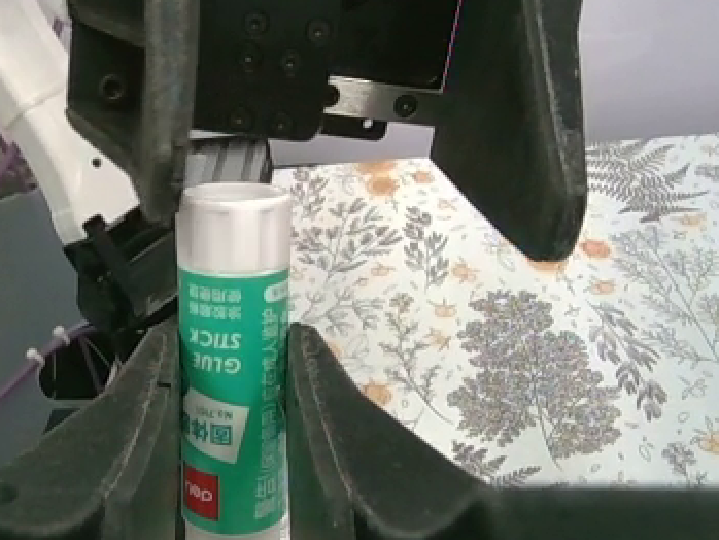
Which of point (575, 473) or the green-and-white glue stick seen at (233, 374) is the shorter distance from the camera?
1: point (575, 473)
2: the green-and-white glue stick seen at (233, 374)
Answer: 2
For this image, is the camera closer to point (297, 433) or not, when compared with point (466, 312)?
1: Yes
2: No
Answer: 1
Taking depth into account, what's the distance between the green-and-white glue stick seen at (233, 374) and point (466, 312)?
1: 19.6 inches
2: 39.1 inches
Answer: 1
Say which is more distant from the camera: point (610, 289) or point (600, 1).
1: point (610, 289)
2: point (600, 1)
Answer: 2
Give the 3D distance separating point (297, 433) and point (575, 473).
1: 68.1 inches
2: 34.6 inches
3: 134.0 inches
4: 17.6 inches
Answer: 4
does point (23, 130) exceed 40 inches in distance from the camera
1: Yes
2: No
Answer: 2
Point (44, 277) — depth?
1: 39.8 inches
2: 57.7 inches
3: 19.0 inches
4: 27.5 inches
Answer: 4
